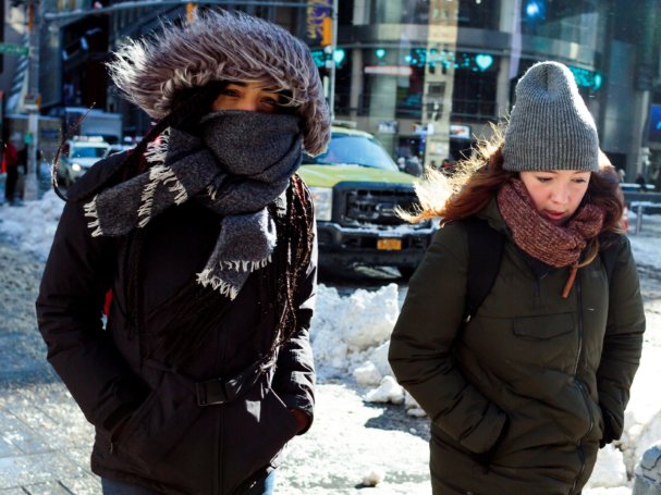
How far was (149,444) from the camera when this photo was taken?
2.11m

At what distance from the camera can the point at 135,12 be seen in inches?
2419

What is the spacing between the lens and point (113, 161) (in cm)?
229

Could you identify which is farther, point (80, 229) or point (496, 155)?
point (496, 155)

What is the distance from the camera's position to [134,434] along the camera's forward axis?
213 cm

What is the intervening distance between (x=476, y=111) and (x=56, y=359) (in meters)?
41.9

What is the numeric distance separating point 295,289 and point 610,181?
113 centimetres

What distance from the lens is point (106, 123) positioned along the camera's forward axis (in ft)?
142

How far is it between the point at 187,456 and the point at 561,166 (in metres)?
1.39

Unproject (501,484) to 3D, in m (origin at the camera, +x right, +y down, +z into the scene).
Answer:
(0.50, 0.70, 2.45)

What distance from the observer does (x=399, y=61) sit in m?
42.5

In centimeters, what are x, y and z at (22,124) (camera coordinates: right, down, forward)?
(-1482, -592, 4047)

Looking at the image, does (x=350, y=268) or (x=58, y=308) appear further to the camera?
(x=350, y=268)

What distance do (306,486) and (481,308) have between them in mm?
2515

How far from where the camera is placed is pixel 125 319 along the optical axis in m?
2.21

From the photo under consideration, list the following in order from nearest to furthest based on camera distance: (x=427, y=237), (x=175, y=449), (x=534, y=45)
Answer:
(x=175, y=449) < (x=427, y=237) < (x=534, y=45)

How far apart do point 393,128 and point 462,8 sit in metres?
6.83

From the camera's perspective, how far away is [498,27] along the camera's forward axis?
4168 centimetres

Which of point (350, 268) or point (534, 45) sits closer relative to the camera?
point (350, 268)

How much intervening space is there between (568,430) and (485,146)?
1.03 meters

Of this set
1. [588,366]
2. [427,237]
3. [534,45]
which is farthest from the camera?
[534,45]

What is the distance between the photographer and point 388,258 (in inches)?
473

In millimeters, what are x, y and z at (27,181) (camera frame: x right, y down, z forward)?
(-8791, -1929, 24435)
